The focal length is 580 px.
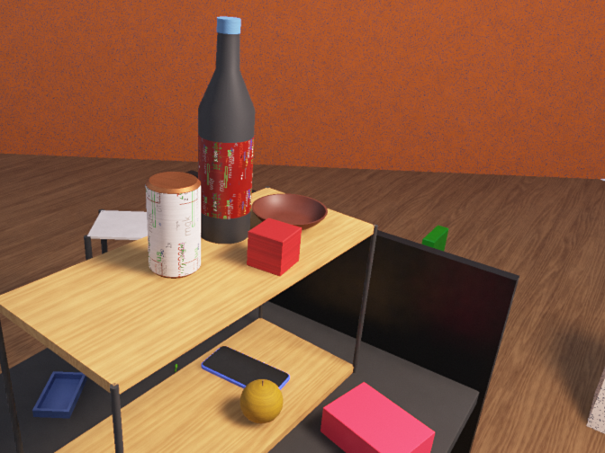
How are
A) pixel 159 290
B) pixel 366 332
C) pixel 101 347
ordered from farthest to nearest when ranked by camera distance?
1. pixel 366 332
2. pixel 159 290
3. pixel 101 347

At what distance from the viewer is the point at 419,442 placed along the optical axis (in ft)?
2.741

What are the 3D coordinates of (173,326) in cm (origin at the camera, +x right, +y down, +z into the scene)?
(-14.3, 11.1, 63.4)

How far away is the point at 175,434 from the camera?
2.812 ft

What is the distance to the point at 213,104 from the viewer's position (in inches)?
29.16

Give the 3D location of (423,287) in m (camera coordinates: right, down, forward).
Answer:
(0.211, 0.106, 1.012)

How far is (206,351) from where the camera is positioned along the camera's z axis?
1058 mm

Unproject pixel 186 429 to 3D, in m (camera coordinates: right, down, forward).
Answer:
(-0.175, 0.307, 0.869)

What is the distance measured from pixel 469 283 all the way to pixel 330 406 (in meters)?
0.305

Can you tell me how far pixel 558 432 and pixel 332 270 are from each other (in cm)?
135.3

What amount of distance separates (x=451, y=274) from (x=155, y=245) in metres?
0.511

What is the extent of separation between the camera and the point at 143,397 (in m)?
0.920

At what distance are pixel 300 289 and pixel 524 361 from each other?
1.526m

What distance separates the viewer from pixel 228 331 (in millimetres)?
1120

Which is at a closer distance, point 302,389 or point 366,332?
point 302,389

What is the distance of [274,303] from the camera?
1220mm

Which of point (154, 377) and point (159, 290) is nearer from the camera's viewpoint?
point (159, 290)

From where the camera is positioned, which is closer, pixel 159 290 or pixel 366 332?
pixel 159 290

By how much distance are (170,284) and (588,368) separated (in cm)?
213.6

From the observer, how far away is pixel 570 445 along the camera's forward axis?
6.372 feet

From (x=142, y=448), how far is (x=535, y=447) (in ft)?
5.037

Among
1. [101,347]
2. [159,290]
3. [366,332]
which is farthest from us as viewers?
[366,332]

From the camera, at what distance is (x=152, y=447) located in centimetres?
83.2
